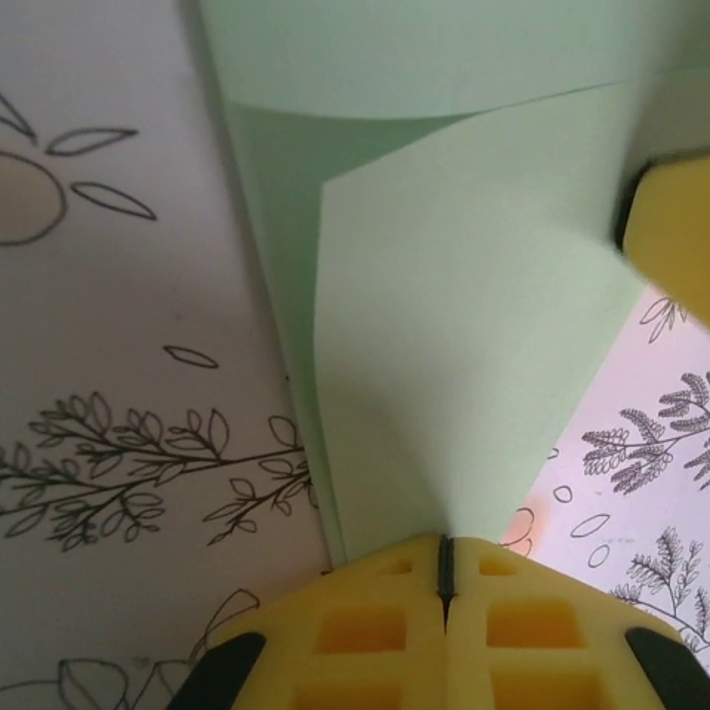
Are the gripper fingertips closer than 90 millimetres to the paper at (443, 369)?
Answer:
Yes
